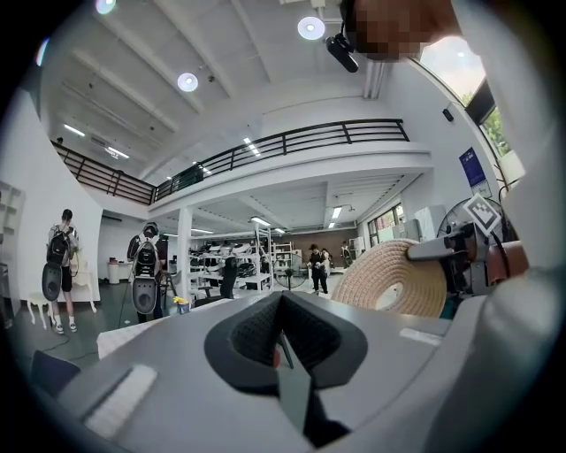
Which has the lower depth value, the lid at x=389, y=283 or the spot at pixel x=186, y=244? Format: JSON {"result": "lid at x=389, y=283"}
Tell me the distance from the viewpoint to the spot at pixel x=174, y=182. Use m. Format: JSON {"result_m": 3.50}
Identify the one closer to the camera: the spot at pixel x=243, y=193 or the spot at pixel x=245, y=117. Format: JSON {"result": "spot at pixel x=243, y=193"}
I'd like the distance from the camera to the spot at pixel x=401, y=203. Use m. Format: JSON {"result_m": 2.74}
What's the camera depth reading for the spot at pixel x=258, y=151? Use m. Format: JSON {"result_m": 2.77}
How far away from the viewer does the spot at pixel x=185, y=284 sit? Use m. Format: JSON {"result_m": 2.55}
